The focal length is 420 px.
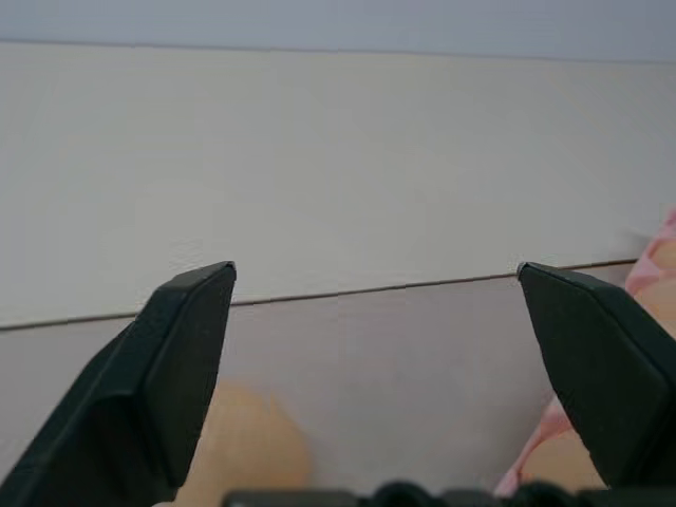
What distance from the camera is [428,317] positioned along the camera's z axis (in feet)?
0.636

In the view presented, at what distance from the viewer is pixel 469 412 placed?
0.157 m

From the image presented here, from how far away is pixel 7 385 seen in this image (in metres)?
0.150

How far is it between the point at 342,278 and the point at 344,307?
0.020m

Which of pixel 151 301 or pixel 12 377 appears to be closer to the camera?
pixel 151 301

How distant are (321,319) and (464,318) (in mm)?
67

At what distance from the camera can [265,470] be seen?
129 millimetres

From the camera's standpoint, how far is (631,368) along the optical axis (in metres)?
0.064

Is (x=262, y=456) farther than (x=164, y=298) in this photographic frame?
Yes

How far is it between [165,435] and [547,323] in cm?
7.8

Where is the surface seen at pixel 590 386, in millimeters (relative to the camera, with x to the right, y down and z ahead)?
(46, 23, 74)

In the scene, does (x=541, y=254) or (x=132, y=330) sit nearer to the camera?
(x=132, y=330)

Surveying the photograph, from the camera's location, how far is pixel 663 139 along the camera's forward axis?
407 millimetres

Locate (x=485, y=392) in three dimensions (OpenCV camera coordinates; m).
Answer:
(0.058, 0.054, 0.164)

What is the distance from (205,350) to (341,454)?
0.083 metres

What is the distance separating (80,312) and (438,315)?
0.524ft

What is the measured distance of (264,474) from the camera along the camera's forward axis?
0.421 feet

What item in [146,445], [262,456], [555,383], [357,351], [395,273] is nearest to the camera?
[146,445]

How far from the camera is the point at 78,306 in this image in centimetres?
18.0

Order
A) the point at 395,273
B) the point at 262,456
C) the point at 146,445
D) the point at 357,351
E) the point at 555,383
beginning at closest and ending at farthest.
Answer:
the point at 146,445
the point at 555,383
the point at 262,456
the point at 357,351
the point at 395,273

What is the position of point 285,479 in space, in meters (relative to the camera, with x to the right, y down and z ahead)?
(-0.016, 0.070, 0.129)

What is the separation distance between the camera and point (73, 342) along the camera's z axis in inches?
6.57

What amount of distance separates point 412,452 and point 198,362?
99mm
